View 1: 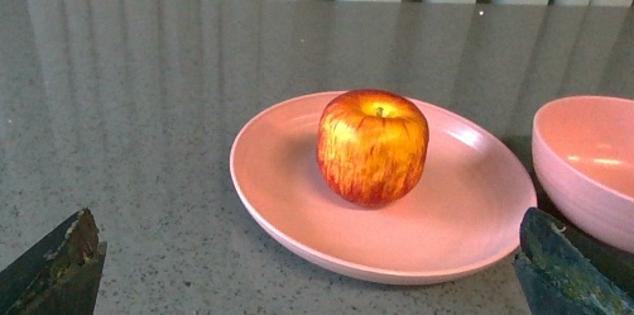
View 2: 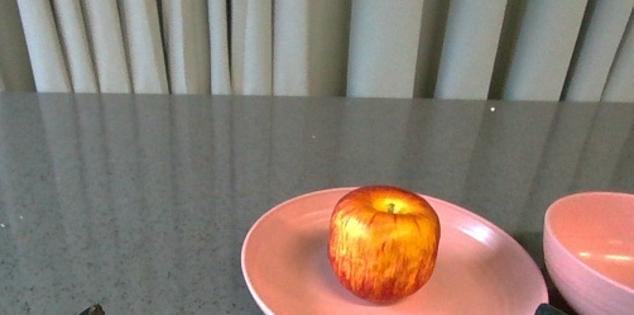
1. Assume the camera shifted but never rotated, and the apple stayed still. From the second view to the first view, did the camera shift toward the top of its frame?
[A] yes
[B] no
B
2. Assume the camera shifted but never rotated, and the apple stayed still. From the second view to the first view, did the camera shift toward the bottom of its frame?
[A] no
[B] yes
B
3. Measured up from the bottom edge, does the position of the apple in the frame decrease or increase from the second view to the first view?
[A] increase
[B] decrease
A
